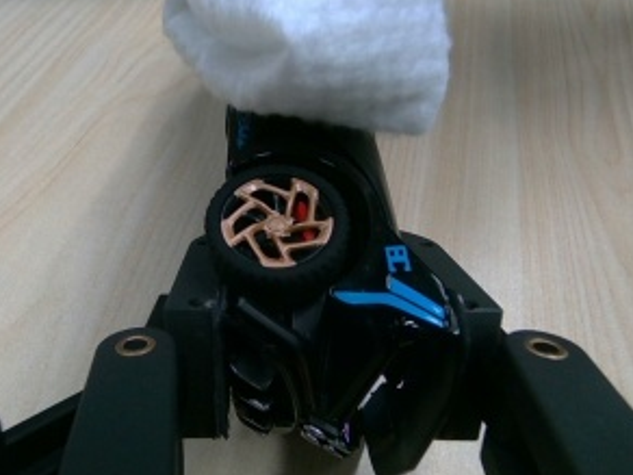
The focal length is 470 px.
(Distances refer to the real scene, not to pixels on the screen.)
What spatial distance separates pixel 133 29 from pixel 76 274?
12.1 cm

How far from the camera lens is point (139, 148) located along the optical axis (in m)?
0.16

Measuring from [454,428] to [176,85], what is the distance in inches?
6.15

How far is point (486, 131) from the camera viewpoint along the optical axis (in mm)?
187

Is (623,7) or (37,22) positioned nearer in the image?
(37,22)

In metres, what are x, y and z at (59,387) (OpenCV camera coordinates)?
(-0.065, 0.038, 0.113)

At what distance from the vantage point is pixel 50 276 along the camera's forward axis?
0.13m

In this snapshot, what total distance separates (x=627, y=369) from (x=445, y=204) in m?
0.07

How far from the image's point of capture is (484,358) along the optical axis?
0.07 meters

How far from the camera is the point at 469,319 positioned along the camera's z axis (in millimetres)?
72

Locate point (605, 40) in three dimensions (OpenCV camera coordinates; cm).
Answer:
(13.4, -9.2, 23.3)

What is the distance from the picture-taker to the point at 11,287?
125 millimetres

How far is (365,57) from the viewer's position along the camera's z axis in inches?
2.66

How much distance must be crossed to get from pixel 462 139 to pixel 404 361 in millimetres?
127

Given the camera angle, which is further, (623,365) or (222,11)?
(623,365)

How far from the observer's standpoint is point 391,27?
6.8 cm

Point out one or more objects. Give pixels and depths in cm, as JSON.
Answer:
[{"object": "copper-spoked wheel", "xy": [278, 226], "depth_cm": 7.8}, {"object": "small black toy car", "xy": [350, 313], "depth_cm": 7.4}, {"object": "folded white wipe", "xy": [313, 42], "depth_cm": 6.4}]

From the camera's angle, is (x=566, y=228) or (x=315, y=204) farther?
(x=566, y=228)
